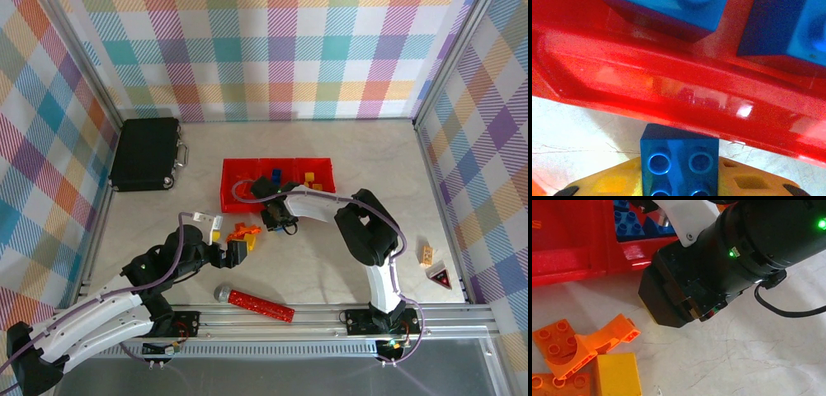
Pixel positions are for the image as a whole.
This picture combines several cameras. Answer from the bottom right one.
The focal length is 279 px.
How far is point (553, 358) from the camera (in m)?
0.229
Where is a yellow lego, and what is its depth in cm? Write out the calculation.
Position in the image: (617, 381)
Edge pixels: (595, 384), (639, 381)
Apparent span = sqrt((639 - 595)**2 + (384 - 381)**2) = 44 px
Actual span ~ 3.5 cm
Distance from the camera = focal length * actual span / apparent span = 279 * 3.5 / 44 = 22.2 cm
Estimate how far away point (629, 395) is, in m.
0.221
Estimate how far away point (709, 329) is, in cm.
32.4
